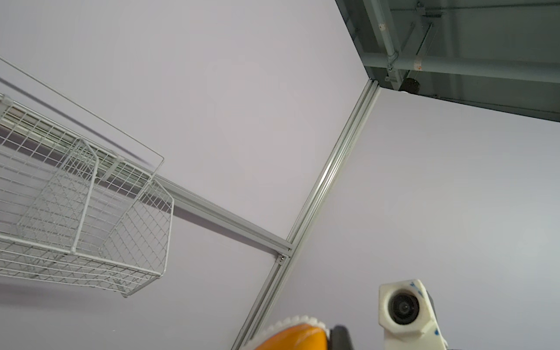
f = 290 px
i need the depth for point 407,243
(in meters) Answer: 0.677
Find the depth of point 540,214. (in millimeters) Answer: 553
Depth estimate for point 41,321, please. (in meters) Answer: 0.481
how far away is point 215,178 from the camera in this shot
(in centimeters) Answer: 60.8
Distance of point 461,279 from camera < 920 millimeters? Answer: yes
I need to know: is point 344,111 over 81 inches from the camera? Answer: no
